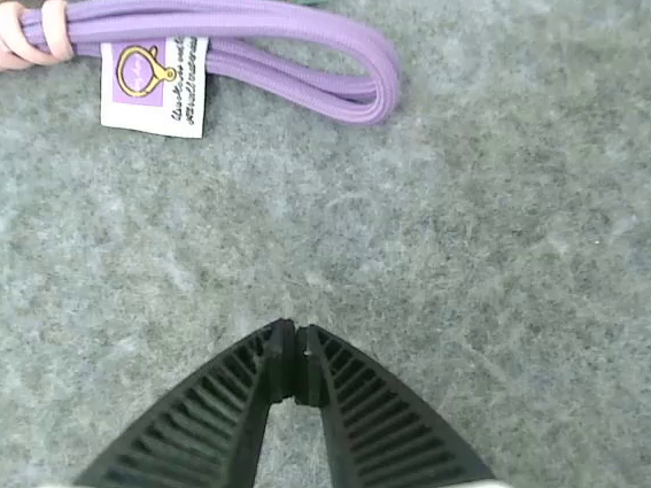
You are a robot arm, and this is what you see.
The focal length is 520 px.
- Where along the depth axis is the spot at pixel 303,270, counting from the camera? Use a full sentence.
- The camera sees the spot at pixel 303,270 at a depth of 13.9 cm.
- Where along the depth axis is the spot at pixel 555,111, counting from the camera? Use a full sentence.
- The camera sees the spot at pixel 555,111 at a depth of 14.2 cm.
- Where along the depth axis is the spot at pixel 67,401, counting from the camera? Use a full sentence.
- The camera sees the spot at pixel 67,401 at a depth of 13.7 cm.
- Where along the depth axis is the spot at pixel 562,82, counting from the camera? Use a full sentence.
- The camera sees the spot at pixel 562,82 at a depth of 14.3 cm.
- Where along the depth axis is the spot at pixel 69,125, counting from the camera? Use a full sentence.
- The camera sees the spot at pixel 69,125 at a depth of 14.8 cm.
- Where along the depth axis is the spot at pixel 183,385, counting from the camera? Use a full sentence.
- The camera sees the spot at pixel 183,385 at a depth of 10.3 cm.
